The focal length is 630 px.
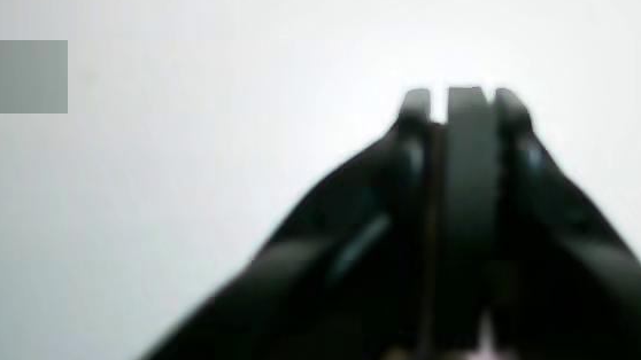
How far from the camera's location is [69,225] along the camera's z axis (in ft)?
0.695

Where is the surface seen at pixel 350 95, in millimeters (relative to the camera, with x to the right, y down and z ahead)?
(12, -32, 239)

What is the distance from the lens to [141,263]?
8.27 inches

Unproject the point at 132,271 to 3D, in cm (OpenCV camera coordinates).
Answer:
(-5.6, 2.8, 20.9)

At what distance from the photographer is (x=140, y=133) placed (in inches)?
8.87

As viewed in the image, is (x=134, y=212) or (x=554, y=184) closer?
(x=554, y=184)

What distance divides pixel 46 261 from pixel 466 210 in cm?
15.2

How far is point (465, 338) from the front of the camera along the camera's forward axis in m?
0.103

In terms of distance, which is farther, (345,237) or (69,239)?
(69,239)

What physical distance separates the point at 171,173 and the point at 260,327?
0.159m

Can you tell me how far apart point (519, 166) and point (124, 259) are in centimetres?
14.9

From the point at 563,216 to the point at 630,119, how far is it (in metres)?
0.198

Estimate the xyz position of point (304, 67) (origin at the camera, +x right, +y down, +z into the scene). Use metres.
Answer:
(-0.005, -0.043, 0.241)

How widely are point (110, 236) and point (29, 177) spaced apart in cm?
3.1

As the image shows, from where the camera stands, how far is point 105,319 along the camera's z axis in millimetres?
203

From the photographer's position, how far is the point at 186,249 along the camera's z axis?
0.213m

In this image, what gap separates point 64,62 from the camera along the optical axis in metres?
0.229

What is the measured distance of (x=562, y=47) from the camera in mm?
260

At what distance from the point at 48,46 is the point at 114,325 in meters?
0.097

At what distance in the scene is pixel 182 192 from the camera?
0.220m
